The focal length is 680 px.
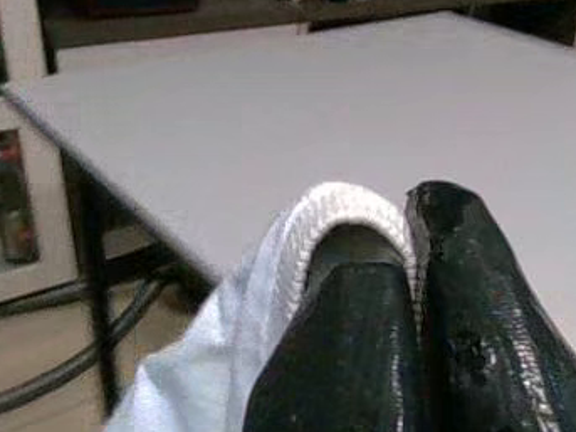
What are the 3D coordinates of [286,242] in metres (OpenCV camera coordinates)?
(0.000, 0.004, 0.093)

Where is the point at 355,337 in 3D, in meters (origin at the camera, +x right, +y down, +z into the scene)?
(0.007, 0.012, 0.066)

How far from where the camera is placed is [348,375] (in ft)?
0.204

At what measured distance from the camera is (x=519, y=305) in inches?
2.66

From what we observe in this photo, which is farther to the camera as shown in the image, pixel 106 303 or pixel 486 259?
pixel 106 303

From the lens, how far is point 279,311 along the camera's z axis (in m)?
0.100

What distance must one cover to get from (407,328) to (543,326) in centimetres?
1.3

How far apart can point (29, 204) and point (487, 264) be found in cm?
128.2

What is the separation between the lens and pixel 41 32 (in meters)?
1.136

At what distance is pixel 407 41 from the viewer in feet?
2.845

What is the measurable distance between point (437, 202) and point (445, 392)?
0.031 meters

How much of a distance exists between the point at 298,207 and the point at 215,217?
0.406 meters

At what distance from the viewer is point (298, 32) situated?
1.388 meters

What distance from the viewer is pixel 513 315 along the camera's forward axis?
0.065 metres

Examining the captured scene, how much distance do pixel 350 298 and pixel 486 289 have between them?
0.014 m

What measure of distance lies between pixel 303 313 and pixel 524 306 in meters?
0.023

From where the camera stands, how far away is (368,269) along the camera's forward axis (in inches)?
2.93

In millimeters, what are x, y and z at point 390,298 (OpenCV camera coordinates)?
(11, 8, 70)

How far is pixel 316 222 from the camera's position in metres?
0.089
